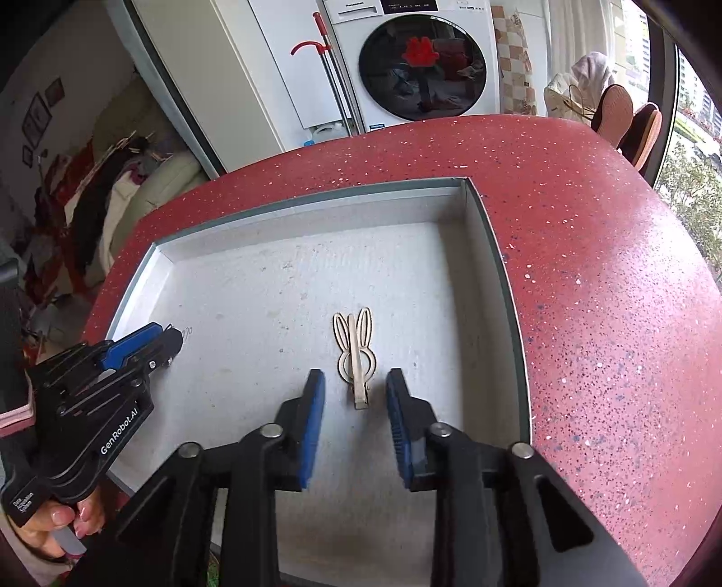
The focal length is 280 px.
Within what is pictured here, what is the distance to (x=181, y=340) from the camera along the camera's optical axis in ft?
0.59

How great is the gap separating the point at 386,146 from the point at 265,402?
10.50 inches

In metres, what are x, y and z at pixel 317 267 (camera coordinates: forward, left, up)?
(0.182, 0.024, 0.027)

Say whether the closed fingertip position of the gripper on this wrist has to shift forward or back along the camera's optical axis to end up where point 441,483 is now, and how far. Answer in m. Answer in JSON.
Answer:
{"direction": "back", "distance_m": 0.069}

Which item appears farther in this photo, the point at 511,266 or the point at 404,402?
the point at 511,266

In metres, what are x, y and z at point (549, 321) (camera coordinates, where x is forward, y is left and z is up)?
(0.124, -0.107, -0.007)

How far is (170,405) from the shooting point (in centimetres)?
15.3

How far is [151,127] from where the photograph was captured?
31.65 inches

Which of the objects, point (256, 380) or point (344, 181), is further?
point (344, 181)

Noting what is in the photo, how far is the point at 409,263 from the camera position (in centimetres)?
16.5

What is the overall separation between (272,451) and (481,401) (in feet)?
0.30

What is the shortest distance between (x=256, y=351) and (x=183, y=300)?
0.10 meters

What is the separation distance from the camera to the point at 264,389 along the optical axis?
5.67 inches

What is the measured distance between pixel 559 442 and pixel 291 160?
35.9cm

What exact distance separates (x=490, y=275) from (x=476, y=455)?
0.09 meters

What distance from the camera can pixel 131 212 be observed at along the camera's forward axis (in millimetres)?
670

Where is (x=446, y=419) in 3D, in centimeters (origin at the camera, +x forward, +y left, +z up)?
(11.3, -4.2, -5.0)

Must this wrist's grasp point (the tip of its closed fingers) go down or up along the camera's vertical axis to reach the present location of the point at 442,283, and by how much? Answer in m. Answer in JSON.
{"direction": "up", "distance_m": 0.050}

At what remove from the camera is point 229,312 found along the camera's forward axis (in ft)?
0.60

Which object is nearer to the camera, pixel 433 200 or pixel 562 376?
pixel 562 376

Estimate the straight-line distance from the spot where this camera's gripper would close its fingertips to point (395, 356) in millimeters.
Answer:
25

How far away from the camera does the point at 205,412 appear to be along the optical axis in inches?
5.69

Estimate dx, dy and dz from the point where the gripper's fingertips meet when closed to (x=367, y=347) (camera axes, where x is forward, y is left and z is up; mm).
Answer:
(12, -6, 16)

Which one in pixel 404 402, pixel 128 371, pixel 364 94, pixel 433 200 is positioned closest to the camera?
pixel 404 402

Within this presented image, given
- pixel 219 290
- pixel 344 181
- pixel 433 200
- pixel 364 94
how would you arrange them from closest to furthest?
pixel 433 200
pixel 219 290
pixel 344 181
pixel 364 94

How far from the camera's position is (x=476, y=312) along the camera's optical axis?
136 mm
